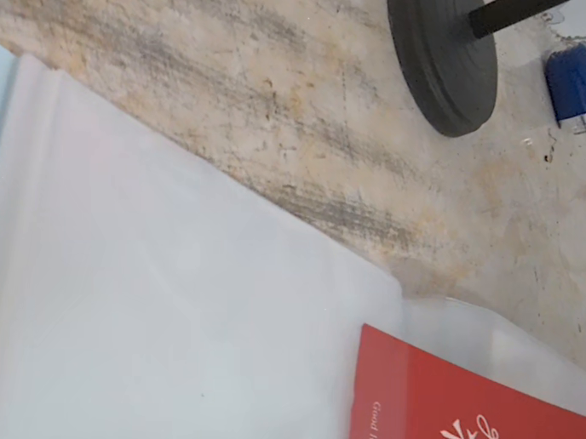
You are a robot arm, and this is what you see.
Input: What depth would a depth sensor at the camera report for the point at [57, 65]? (Unit: centimeters) Answer in JSON.
Output: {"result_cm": 16.4}
Input: What distance is the point at [254, 121] from the camera at? (Unit: centimeters) Answer in JSON.
Output: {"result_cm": 24.3}
Input: how far away is the point at [573, 5] from the camera in this shot
(Unit: centimeters) Answer in JSON.
Output: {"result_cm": 64.5}
Input: depth from camera for the point at [578, 300]
(Unit: centimeters) Answer in JSON.
Output: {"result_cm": 58.3}
Input: At what distance from the camera does the point at [221, 313] appear? (Unit: centimeters) Answer in JSON.
Output: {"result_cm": 20.3}
